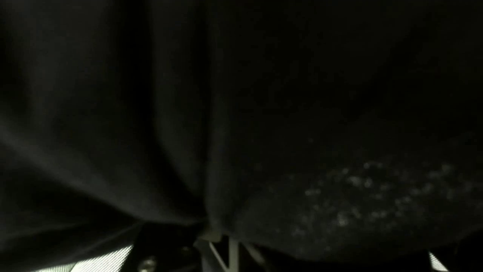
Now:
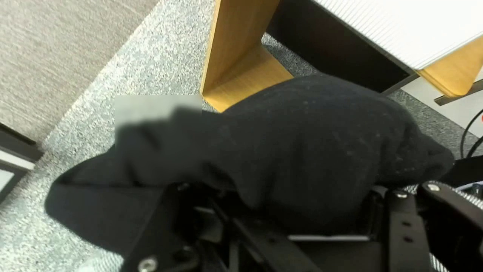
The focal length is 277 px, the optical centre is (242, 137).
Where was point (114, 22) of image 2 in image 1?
out of view
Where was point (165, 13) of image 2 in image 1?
out of view
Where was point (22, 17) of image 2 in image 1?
out of view
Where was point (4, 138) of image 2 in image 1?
out of view
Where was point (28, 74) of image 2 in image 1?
out of view
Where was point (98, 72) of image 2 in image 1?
out of view
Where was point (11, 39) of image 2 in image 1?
out of view
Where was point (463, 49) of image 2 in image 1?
out of view
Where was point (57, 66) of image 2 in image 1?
out of view
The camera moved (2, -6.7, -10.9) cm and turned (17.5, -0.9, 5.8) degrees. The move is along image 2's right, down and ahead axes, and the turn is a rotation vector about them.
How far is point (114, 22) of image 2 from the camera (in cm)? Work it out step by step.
Match in image 1: out of view, so can't triangulate
Depth ≈ 113.4 cm
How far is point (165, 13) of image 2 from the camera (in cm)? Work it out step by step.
Match in image 1: out of view, so can't triangulate
Depth ≈ 119.4 cm
